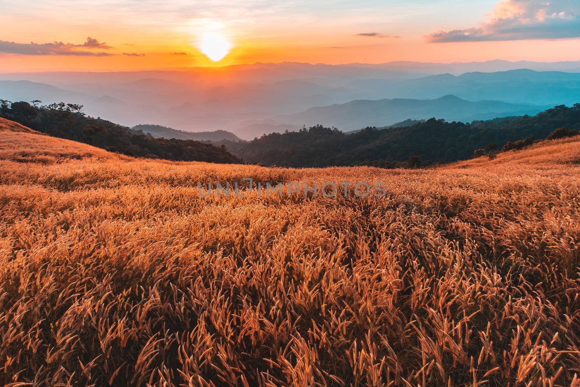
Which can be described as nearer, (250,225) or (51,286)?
(51,286)

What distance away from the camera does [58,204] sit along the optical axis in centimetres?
549

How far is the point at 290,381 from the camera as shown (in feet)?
5.61

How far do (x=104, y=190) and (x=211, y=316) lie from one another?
22.8 feet

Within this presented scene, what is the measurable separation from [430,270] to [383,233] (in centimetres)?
102

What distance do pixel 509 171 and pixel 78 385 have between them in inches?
775

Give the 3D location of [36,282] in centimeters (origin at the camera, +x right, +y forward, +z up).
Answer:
(-213, 238, -75)

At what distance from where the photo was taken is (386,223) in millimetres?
4339

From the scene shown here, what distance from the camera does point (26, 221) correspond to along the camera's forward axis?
4.18m

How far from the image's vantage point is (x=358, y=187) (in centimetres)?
730

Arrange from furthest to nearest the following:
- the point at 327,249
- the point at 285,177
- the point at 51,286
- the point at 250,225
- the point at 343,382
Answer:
the point at 285,177 > the point at 250,225 > the point at 327,249 > the point at 51,286 > the point at 343,382

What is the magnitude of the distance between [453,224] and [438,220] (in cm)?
38

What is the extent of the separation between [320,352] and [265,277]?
92 centimetres

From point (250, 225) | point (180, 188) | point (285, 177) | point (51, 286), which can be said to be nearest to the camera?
point (51, 286)

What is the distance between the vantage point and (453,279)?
2368 millimetres

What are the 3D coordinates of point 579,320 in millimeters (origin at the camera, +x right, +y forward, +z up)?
(2252, 2200, -986)

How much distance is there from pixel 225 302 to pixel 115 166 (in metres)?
15.0

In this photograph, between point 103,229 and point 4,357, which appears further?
point 103,229

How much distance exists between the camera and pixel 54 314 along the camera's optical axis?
2163 millimetres

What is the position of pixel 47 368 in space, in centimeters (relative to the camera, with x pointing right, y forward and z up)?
(-147, 174, -106)

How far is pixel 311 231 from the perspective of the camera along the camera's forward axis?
12.4 feet

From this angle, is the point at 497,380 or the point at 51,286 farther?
the point at 51,286

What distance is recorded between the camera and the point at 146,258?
9.36 ft
